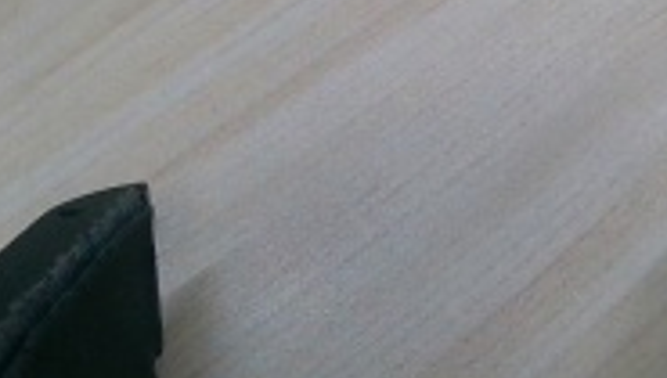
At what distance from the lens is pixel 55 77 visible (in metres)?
0.131

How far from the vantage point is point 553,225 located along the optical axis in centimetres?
11.3

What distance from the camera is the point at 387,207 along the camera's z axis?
4.60 inches

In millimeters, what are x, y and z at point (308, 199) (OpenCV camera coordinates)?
(-4, 2, 118)

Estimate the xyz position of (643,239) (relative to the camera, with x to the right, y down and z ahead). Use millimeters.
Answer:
(45, 7, 111)

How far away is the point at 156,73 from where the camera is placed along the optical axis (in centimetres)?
13.0

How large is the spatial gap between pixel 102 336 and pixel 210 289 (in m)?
0.033

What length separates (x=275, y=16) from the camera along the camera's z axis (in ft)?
0.439

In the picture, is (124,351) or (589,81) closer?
(124,351)

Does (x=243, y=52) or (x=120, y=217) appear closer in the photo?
(x=120, y=217)

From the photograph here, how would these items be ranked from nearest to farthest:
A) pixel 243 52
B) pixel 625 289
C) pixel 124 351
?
pixel 124 351, pixel 625 289, pixel 243 52

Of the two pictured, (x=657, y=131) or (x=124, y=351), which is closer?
(x=124, y=351)

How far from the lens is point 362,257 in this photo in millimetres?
114

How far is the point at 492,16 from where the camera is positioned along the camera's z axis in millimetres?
131

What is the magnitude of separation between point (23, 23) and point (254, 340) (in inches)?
2.75

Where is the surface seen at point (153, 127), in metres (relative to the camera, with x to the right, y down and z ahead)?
(-0.028, -0.010, 0.126)

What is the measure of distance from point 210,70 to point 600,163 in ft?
0.210

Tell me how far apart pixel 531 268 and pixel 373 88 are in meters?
0.038

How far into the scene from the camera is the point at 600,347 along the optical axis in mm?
105

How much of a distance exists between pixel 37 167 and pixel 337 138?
4.6cm

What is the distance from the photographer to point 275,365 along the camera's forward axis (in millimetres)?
108

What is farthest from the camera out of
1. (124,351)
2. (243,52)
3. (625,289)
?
(243,52)
